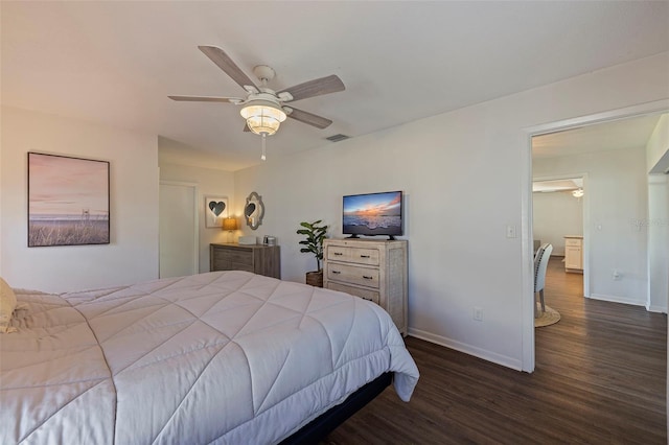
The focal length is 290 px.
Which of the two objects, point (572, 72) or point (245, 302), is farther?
point (572, 72)

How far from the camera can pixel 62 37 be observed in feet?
5.74

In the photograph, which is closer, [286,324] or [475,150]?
[286,324]

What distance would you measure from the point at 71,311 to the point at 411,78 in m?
2.64

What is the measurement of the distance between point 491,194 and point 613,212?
344 centimetres

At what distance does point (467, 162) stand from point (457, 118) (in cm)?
46

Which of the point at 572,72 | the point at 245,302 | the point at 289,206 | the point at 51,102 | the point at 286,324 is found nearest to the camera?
the point at 286,324

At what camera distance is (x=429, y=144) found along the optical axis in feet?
10.3

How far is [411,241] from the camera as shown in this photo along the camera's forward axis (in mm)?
3297

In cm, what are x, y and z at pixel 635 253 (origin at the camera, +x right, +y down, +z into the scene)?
(448, 46, 434)

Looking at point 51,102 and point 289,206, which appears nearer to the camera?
point 51,102

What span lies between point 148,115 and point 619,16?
373 cm

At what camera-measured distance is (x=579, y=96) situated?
2.27m

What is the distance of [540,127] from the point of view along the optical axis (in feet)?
7.97

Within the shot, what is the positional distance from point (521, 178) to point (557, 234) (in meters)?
8.31

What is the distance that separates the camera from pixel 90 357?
99 centimetres

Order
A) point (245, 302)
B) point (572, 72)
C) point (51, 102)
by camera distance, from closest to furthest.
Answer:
1. point (245, 302)
2. point (572, 72)
3. point (51, 102)

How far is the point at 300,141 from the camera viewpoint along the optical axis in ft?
13.2

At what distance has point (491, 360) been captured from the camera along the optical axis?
8.74 feet

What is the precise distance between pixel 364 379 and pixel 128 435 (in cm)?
104

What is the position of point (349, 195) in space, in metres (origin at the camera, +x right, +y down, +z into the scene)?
(0.20, -0.35, 3.82)

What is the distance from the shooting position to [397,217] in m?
3.25

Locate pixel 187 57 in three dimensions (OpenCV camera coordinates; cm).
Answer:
(-100, -112, 197)
